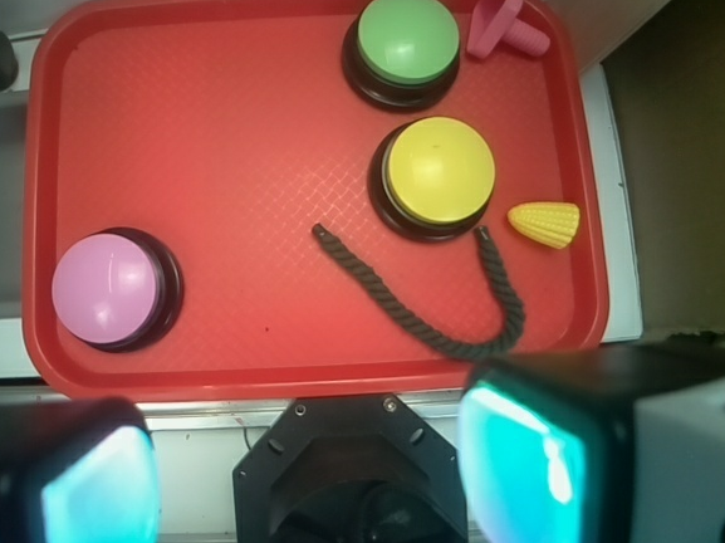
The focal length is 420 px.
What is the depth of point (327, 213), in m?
0.306
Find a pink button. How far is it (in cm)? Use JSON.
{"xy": [111, 288], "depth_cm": 25.3}
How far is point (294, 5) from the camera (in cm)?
31.2
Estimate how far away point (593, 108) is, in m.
0.317
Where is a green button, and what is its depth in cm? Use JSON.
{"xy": [407, 40], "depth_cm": 28.1}
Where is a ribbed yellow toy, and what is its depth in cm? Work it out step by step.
Pixel: (545, 224)
Endpoints: (510, 225), (579, 225)
Apparent span = 579 − 510 = 69 px
Actual span ≈ 4.5 cm
Depth = focal length × actual span ÷ apparent span = 420 × 4.5 ÷ 69 = 27.4 cm
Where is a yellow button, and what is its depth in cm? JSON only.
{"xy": [440, 171], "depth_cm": 26.9}
